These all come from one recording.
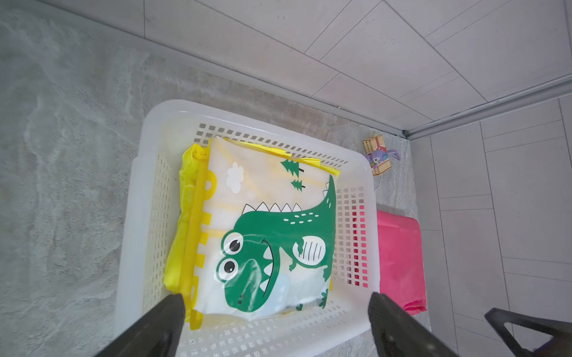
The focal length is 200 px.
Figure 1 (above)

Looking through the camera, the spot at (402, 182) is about 63.0cm away.
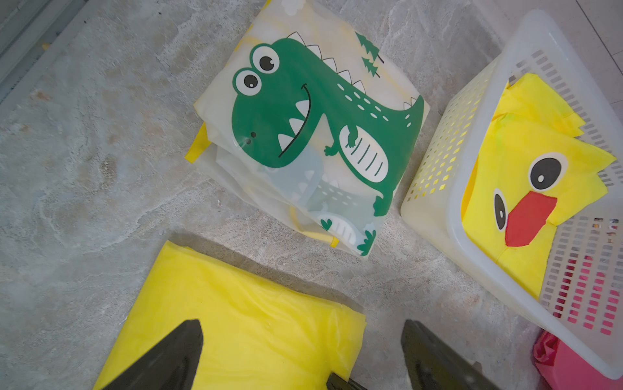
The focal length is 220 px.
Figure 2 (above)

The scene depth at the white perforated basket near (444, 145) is 25.4cm.
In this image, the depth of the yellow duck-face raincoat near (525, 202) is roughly 31.5cm.
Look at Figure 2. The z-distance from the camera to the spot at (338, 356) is 24.7cm.
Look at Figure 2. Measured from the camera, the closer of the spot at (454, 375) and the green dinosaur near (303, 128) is the spot at (454, 375).
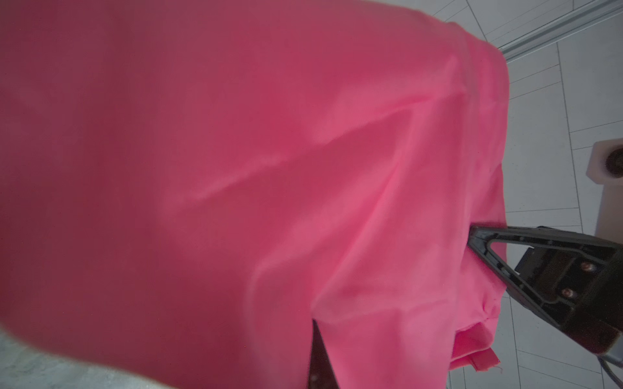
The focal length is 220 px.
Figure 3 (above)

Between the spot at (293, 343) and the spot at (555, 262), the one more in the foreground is the spot at (293, 343).
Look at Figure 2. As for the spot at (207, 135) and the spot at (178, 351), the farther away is the spot at (207, 135).
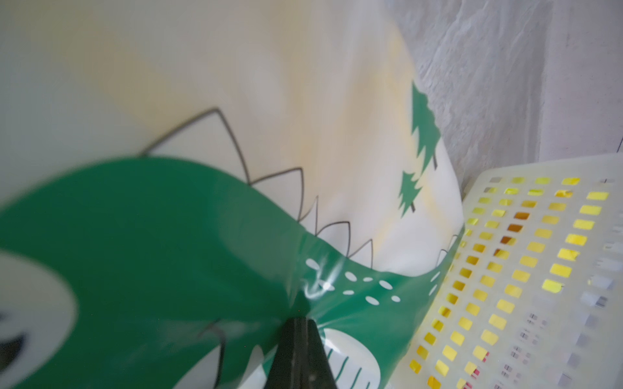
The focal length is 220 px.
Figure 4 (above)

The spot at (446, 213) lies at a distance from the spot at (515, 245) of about 4.8cm.
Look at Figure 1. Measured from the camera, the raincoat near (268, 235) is 25.0cm away.
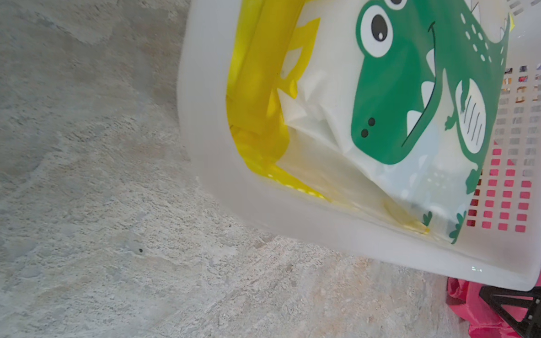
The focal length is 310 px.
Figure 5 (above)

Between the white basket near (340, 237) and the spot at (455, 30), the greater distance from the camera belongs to the spot at (455, 30).
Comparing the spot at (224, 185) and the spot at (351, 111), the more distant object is the spot at (351, 111).
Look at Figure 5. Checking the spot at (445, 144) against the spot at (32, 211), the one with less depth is the spot at (32, 211).
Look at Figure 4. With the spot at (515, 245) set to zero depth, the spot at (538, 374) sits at -3.5cm.
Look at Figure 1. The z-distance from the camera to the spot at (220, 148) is 22.6cm.
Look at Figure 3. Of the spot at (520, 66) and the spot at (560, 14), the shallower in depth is the spot at (560, 14).
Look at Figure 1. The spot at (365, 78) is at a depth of 41.8cm.
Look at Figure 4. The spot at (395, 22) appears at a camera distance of 10.3cm.
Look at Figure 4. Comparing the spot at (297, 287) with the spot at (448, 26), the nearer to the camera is the spot at (297, 287).
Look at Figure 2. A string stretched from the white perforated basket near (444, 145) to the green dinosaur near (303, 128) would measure 17.2cm.
